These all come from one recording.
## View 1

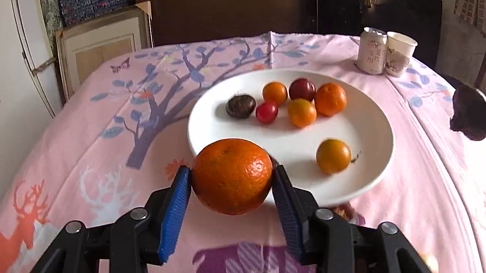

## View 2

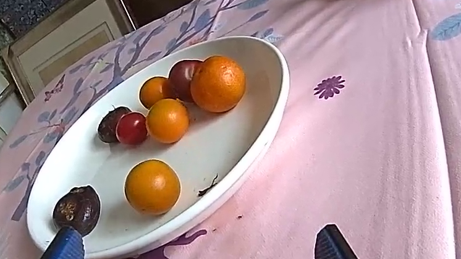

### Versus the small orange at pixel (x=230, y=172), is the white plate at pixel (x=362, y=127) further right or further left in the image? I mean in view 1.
right

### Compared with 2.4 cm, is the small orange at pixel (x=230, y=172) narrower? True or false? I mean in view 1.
False

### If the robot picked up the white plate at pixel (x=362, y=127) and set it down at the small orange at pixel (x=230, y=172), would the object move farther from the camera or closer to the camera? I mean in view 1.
closer

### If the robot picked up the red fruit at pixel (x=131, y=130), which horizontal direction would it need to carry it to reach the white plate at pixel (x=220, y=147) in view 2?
right

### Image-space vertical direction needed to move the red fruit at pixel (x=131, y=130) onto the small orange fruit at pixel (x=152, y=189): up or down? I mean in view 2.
down

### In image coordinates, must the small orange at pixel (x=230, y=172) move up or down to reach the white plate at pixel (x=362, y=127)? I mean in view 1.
up

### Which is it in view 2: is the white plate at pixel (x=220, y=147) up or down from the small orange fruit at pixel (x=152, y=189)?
up

